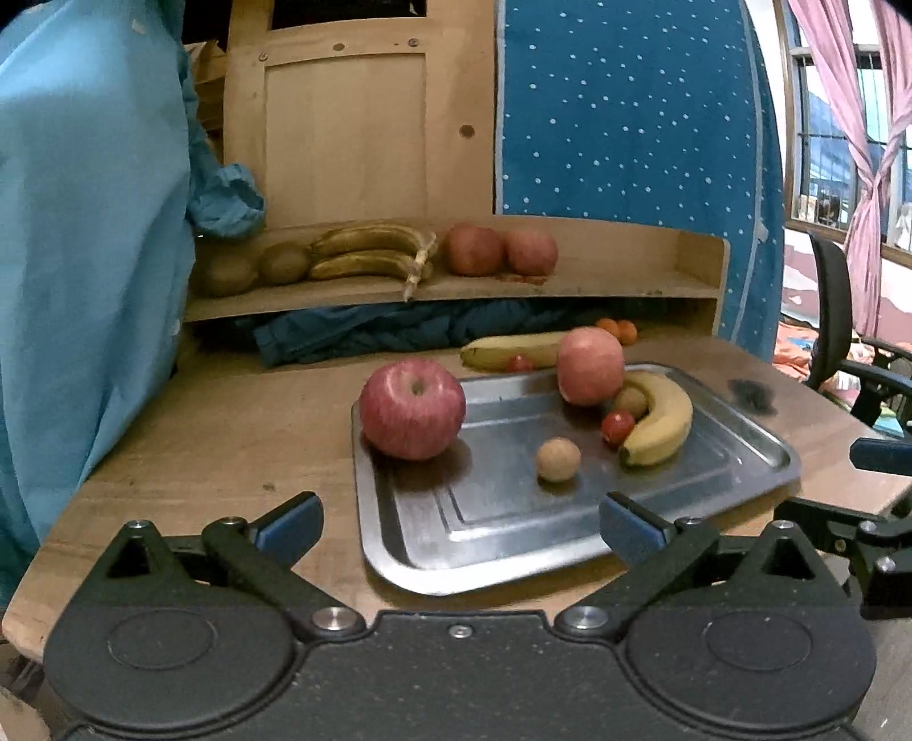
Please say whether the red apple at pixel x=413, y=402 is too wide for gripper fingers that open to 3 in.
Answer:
nope
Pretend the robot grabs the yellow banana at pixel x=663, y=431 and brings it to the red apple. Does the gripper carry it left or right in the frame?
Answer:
left
